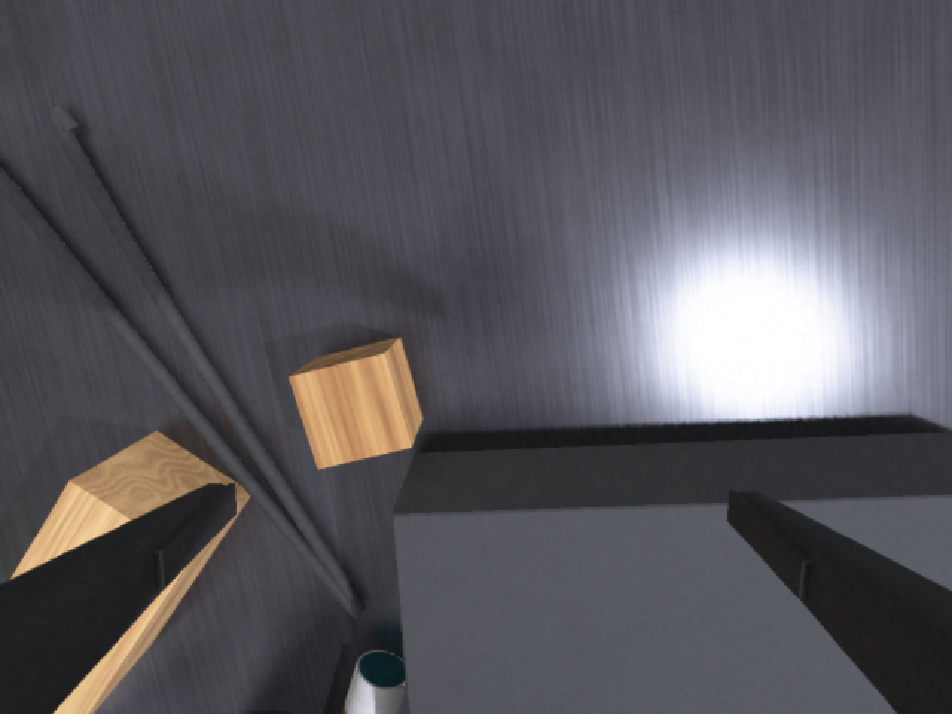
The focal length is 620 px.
Operator: Test item: indicate whether the cube @ (357,403) is located left or right of the gripper.
Robot: left
Operator: Test item: indicate whether the box @ (646,573) is located left or right of the gripper.
Robot: right
Operator: Test item: indicate whether the battery is located left or right of the gripper.
Robot: left
Operator: Test item: indicate whether the spot at (650,369) is located left or right of the gripper.
Robot: right
Operator: Test item: indicate whether the spot at (743,664) is located left or right of the gripper.
Robot: right
